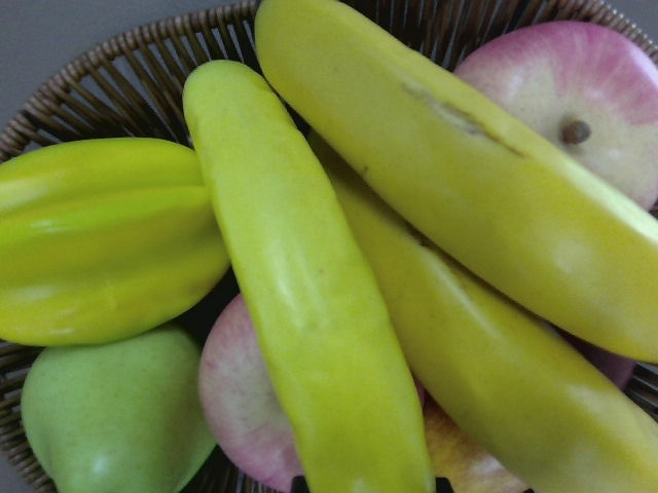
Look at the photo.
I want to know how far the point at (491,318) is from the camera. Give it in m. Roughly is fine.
0.14 m
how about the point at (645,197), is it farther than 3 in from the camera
yes
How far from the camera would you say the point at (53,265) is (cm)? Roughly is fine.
16 cm
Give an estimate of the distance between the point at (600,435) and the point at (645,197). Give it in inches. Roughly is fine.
3 in
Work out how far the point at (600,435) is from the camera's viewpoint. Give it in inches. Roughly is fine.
5 in
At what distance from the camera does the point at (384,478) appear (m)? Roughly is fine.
0.11 m
